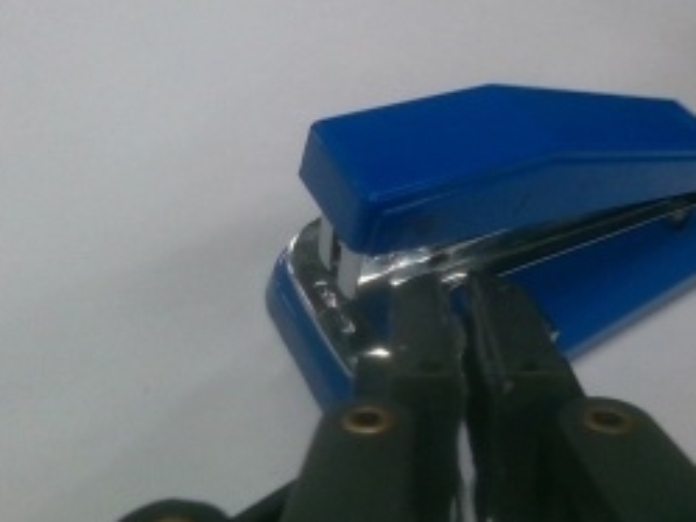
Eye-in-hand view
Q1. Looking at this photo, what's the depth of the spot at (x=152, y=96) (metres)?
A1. roughly 0.203 m

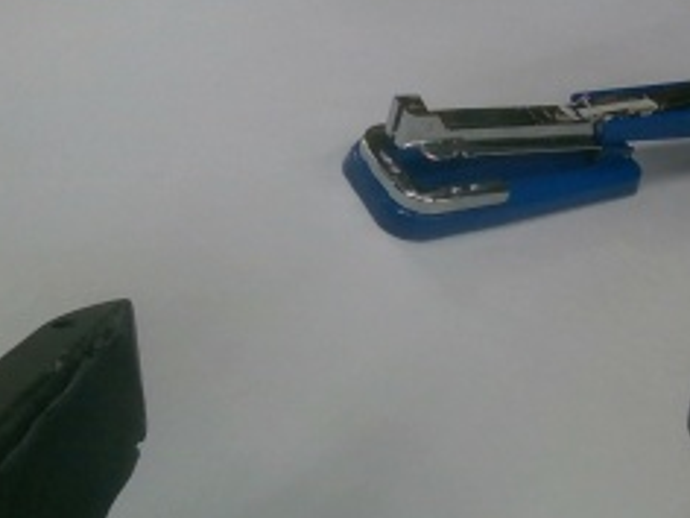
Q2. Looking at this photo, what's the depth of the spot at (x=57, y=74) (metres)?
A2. roughly 0.287 m

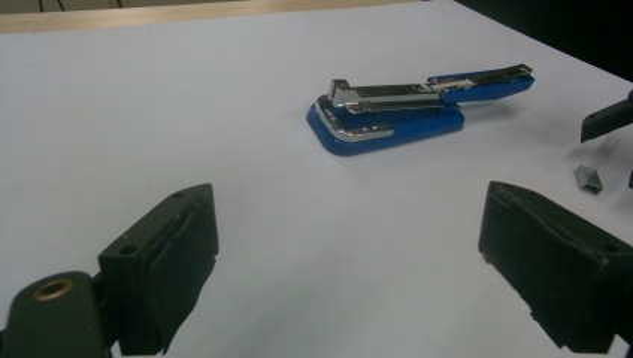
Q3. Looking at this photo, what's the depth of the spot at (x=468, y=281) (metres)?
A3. roughly 0.179 m

